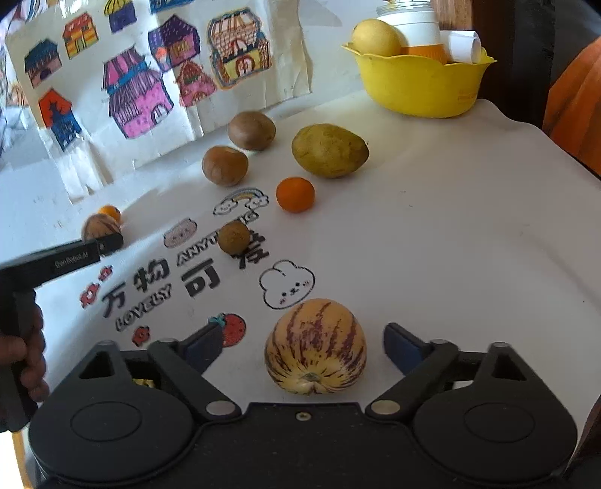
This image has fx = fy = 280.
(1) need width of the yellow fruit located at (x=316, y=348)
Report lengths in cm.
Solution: 5.0cm.
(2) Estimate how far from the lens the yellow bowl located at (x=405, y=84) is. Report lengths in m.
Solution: 0.273m.
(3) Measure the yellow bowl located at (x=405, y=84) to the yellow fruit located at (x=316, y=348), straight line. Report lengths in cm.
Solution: 31.4cm.
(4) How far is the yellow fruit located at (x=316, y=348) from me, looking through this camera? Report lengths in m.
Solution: 0.123m.
